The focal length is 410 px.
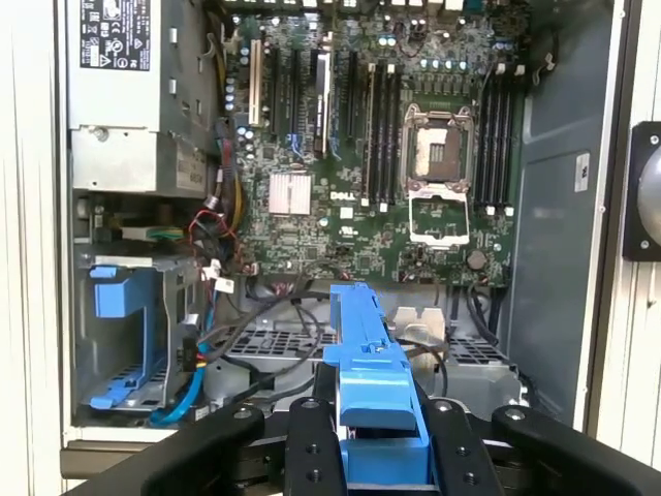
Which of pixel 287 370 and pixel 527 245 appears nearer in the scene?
pixel 287 370

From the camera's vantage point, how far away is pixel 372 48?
0.428 m

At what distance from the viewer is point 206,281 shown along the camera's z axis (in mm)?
397

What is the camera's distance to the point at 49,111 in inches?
11.51

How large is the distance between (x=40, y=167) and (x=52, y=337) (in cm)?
25.6

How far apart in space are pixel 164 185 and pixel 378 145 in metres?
0.227

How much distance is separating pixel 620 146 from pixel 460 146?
6.50 inches

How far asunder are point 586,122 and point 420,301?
0.788ft

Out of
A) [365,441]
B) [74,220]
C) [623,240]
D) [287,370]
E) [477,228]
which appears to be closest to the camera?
[365,441]

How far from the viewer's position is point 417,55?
429 millimetres

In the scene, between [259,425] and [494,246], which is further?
[494,246]

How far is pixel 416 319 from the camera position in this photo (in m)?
0.374

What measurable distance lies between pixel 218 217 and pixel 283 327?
0.523 ft

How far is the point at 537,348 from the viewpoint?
386 mm

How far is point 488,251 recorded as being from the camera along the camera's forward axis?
45.3 cm

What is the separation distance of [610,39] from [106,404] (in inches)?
18.58

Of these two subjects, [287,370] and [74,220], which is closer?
[74,220]

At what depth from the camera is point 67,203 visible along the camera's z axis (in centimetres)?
29.9

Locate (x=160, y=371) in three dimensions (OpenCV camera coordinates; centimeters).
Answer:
(-16.4, 11.5, 38.4)

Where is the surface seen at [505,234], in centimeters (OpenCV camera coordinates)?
(19.3, -1.8, 45.1)

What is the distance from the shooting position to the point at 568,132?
1.161 feet

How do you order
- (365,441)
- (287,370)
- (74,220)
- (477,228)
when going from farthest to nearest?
1. (477,228)
2. (287,370)
3. (74,220)
4. (365,441)

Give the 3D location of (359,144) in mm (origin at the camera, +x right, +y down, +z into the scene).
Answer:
(30, -115, 439)
